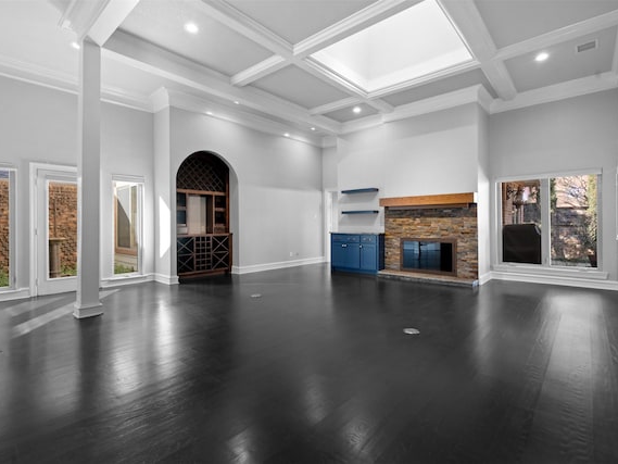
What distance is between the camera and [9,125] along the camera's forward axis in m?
5.00

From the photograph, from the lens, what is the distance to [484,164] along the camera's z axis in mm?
6772

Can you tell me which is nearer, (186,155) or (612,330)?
(612,330)

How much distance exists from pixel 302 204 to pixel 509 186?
4754mm

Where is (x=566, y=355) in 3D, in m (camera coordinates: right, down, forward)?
(2.16, 1.04, 2.96)

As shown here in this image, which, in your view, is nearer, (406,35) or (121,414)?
(121,414)

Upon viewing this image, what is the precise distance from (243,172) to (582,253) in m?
6.69

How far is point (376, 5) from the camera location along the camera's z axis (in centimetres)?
403

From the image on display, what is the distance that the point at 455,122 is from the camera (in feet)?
21.7

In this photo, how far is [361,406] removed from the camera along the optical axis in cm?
211

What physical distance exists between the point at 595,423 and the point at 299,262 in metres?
7.36

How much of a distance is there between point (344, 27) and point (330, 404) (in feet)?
14.1

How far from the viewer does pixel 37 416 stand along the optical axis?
197 cm

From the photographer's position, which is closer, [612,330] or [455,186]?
[612,330]

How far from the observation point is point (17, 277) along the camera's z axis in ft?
16.9

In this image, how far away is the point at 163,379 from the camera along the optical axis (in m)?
2.46

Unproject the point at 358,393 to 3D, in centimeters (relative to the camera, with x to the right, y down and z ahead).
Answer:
(33, 107, 227)

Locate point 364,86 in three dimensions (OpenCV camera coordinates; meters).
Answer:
(1.04, -2.76, 6.55)

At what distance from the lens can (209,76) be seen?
5740mm

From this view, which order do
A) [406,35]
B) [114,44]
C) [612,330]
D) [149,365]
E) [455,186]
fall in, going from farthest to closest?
[455,186] > [406,35] > [114,44] > [612,330] > [149,365]

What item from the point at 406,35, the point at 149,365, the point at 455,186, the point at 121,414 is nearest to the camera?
the point at 121,414

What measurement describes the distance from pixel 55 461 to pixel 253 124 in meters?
7.19

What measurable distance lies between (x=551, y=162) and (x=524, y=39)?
8.34 feet
